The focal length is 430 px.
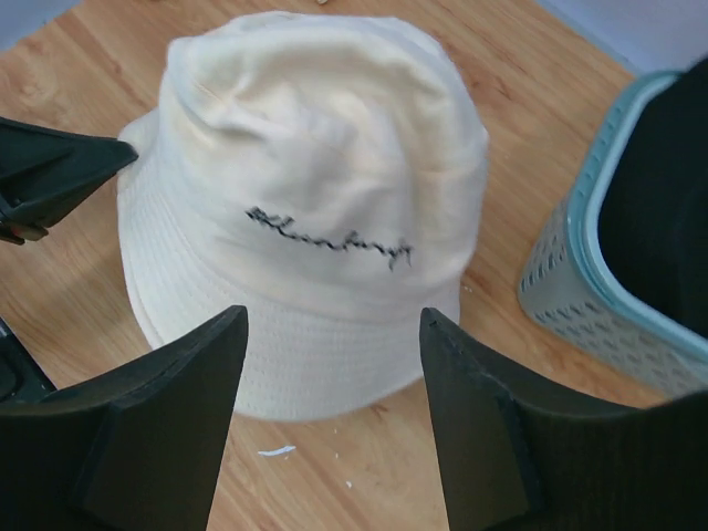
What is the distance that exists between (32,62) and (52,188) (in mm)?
364

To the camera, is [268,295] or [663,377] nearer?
[268,295]

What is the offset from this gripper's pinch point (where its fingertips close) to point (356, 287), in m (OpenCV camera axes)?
(0.009, -0.007, 0.074)

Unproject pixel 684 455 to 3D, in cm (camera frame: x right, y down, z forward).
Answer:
(2.9, 1.7, 3.7)

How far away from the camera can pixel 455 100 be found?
200 millimetres

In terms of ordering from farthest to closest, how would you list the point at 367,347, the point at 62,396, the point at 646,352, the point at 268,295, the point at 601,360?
the point at 601,360 → the point at 646,352 → the point at 367,347 → the point at 268,295 → the point at 62,396

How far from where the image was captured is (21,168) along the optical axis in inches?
10.03

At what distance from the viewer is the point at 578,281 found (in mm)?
307

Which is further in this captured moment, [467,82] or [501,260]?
[467,82]

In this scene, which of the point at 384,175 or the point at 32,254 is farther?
the point at 32,254

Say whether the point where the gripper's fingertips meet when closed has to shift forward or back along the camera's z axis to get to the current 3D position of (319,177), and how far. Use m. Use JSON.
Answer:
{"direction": "forward", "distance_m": 0.040}

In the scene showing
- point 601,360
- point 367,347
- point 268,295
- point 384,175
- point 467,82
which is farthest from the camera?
point 467,82

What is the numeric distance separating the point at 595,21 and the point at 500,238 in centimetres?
32.5

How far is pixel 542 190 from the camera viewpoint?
47.5 cm

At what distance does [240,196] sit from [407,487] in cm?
31.9

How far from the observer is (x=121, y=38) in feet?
1.70

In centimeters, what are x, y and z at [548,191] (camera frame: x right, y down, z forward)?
(21.9, -7.9, 47.5)

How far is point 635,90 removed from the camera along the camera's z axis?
306 millimetres

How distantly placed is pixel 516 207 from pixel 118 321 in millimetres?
428

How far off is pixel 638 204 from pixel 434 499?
0.982ft

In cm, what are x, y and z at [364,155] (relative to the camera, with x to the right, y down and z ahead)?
(0.6, -4.8, 19.3)

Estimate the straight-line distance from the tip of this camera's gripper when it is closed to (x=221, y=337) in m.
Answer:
0.04

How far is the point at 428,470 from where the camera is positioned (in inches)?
15.37

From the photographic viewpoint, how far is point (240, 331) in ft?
0.47

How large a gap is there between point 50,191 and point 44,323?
0.22 m

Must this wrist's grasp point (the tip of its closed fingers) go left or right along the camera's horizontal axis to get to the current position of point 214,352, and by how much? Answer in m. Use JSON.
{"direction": "left", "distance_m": 0.030}

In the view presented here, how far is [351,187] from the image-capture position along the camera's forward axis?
0.19 meters
